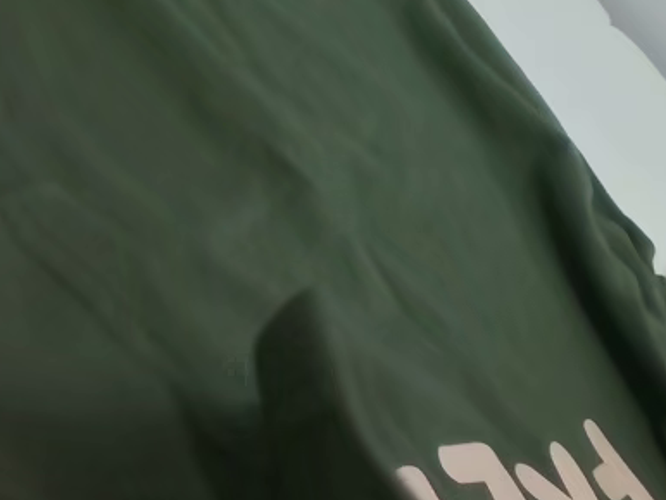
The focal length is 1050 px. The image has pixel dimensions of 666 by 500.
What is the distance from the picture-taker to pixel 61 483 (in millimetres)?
205

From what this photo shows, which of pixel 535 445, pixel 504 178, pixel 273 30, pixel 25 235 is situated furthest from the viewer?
pixel 504 178

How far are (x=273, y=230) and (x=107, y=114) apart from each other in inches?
2.33

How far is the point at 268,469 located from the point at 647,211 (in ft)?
1.315

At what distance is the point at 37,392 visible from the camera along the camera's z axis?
0.706 feet

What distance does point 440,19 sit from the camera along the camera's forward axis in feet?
1.709

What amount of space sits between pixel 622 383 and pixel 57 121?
25.0 centimetres

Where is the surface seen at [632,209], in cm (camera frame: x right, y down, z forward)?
(16.2, -2.2, 57.2)

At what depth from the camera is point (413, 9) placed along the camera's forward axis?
51.7 centimetres

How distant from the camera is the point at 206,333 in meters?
0.263

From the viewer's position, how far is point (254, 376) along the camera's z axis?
0.263 metres

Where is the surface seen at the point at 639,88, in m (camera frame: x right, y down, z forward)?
(0.221, -0.117, 0.760)

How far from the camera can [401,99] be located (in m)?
0.445

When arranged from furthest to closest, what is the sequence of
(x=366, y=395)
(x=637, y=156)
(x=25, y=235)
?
(x=637, y=156), (x=366, y=395), (x=25, y=235)

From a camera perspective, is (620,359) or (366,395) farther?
(620,359)

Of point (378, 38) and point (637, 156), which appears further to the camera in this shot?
point (637, 156)

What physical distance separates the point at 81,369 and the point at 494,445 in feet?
0.488

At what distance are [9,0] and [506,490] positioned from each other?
0.670 feet

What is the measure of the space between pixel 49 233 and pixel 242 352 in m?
0.057

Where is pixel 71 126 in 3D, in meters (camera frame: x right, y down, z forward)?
(-0.070, -0.033, 0.282)

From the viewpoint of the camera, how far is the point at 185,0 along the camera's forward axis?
1.217 ft

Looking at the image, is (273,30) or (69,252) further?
(273,30)

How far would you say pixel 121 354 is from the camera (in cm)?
23.8
